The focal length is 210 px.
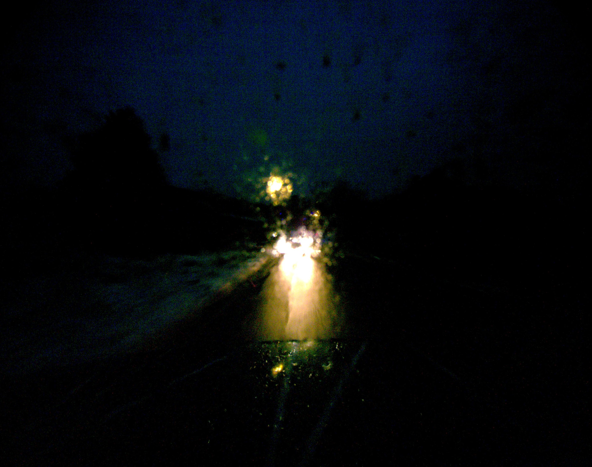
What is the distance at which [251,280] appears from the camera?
25.1 ft

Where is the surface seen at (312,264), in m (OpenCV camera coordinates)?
(0.86, 1.62, 11.71)

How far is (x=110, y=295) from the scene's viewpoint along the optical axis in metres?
6.16

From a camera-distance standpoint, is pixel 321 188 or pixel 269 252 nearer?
pixel 269 252

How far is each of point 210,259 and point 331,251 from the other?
38.9ft

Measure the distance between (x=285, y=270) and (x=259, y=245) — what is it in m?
17.0

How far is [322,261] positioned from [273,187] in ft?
34.7

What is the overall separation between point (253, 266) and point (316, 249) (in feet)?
45.8

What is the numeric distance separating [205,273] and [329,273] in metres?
5.60

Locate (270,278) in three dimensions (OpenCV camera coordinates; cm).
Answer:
(-101, 163, 793)

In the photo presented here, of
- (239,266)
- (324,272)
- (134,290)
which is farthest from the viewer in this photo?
(239,266)

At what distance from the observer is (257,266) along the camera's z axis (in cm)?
1037

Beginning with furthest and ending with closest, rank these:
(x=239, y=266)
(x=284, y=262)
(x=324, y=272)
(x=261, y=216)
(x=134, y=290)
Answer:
(x=261, y=216) → (x=284, y=262) → (x=239, y=266) → (x=324, y=272) → (x=134, y=290)

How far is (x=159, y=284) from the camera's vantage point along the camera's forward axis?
7.67 metres

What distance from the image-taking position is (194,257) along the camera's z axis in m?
15.4

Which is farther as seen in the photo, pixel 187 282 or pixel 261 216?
pixel 261 216

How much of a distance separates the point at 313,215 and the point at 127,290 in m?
27.9

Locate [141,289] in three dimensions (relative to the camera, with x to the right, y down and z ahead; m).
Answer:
(-5.04, 1.75, 6.73)

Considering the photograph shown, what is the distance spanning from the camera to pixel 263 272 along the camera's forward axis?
909 cm

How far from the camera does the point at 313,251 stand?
801 inches

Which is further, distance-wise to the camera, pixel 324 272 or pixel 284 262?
pixel 284 262

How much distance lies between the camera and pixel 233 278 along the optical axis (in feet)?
25.8

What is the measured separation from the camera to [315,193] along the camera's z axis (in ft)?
113
